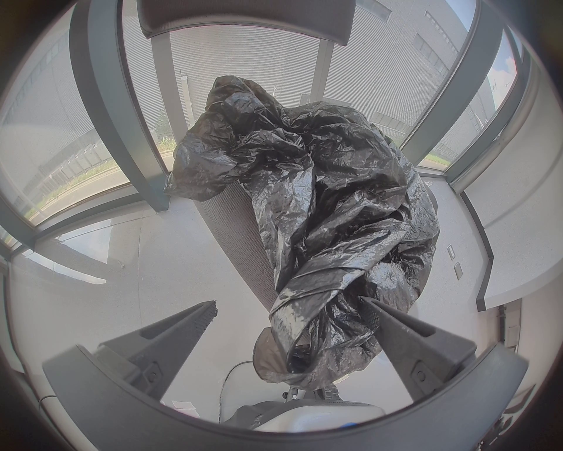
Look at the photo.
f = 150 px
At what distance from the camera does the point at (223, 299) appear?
Around 47.0 cm.
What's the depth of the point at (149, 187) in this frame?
43.4 cm, roughly.
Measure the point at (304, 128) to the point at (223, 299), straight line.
Just about 53.2 cm.
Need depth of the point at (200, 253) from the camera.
That's 52.6 cm.
